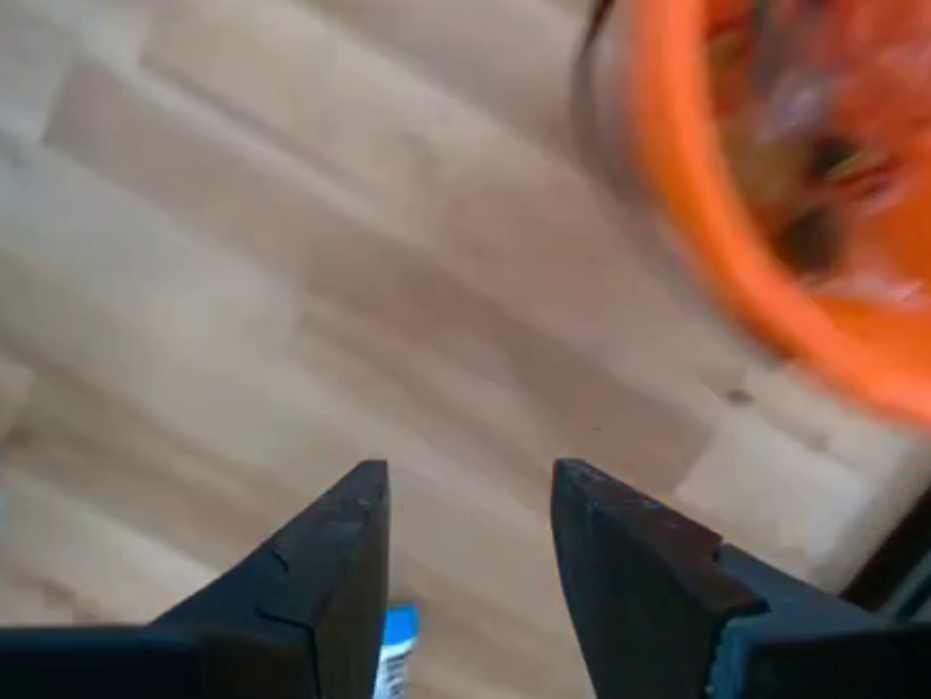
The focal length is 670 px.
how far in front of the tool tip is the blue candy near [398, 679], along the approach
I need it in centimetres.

12.9 centimetres

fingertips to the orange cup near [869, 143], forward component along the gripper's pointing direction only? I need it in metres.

0.148 metres

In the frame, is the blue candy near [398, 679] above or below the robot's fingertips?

below

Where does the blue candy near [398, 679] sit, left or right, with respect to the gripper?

left

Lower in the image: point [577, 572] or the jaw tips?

point [577, 572]

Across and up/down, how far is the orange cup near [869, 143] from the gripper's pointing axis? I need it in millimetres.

145 millimetres to the right, 49 millimetres up

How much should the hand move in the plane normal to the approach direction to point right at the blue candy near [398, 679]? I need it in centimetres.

1.9 centimetres to the left, 17.0 centimetres down

